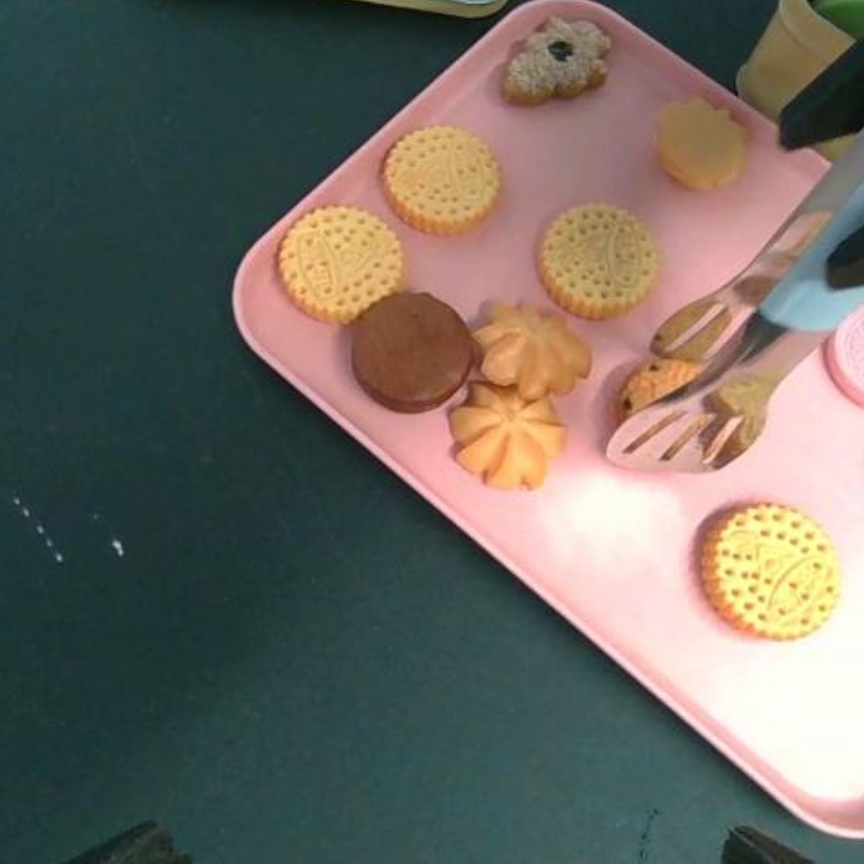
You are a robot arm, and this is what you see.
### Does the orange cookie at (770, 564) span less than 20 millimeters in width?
No

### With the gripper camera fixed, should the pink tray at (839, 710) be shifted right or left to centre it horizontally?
Left

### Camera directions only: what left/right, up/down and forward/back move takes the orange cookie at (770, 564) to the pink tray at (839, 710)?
Right by 23 millimeters, then down by 51 millimeters, then back by 4 millimeters

